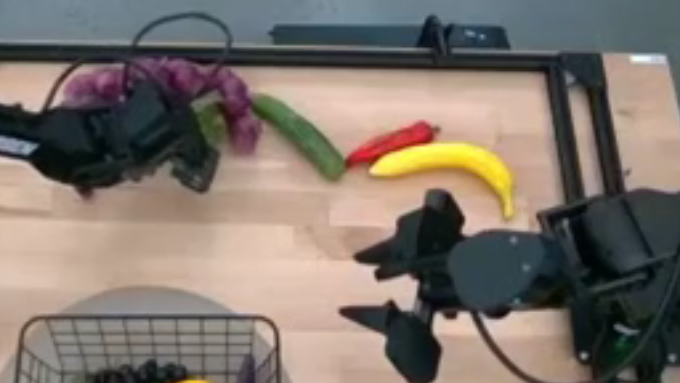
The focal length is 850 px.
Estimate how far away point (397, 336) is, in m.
0.725
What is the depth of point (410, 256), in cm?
70.8
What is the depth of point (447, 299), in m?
0.746
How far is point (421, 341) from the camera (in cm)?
72.0
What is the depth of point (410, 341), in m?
0.718
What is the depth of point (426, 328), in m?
0.731
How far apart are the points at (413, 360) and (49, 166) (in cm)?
40.6
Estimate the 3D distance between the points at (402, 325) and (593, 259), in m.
0.164
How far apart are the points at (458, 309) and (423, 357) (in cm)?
6.1
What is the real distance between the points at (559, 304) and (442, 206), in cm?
14.4
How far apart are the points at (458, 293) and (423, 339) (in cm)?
5.2
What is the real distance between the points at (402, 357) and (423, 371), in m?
0.027
